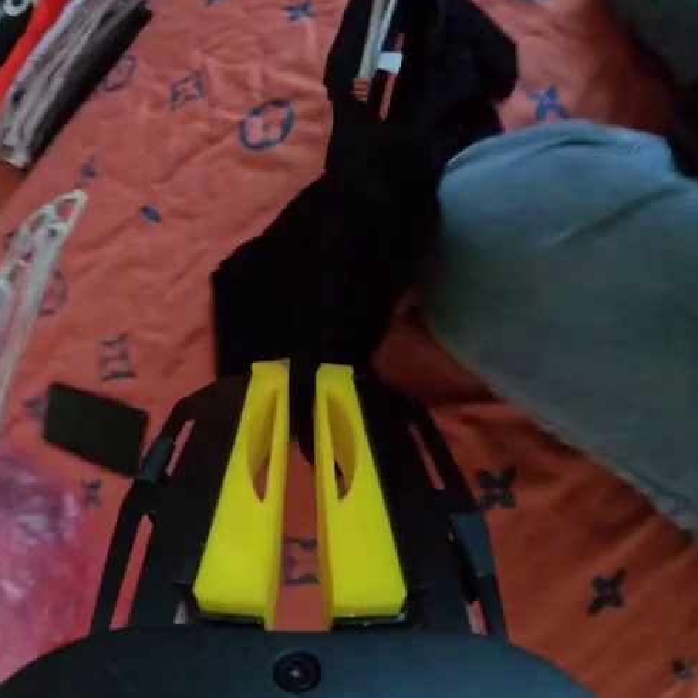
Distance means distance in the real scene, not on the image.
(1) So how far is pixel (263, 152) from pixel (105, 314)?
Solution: 257 millimeters.
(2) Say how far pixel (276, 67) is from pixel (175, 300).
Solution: 291 millimeters.
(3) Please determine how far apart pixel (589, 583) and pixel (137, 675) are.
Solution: 386 millimeters.
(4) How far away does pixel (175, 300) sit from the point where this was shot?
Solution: 388 millimeters.
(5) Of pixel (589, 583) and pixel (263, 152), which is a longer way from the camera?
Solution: Pixel (263, 152).
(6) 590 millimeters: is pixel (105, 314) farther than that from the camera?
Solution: No.
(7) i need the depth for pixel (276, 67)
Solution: 389 millimeters.
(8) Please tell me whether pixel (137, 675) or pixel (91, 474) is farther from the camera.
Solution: Pixel (91, 474).
